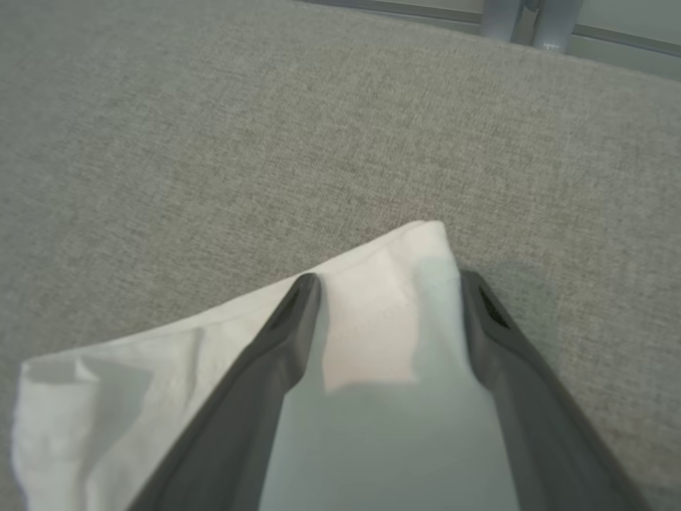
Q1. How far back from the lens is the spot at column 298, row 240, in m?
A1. I'd estimate 0.121 metres.

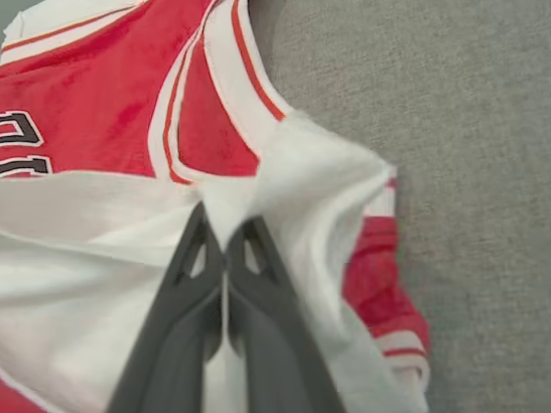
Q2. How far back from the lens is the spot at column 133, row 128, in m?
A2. I'd estimate 0.226 metres.

